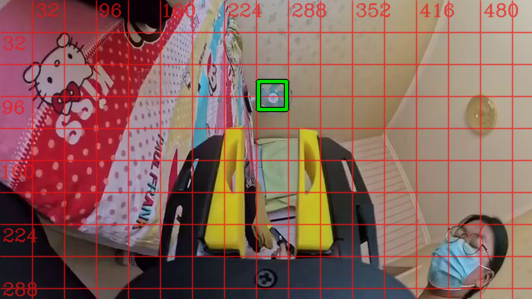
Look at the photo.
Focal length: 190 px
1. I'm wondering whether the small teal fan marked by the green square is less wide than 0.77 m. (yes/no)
Yes
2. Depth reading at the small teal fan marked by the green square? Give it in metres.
Around 2.1 m
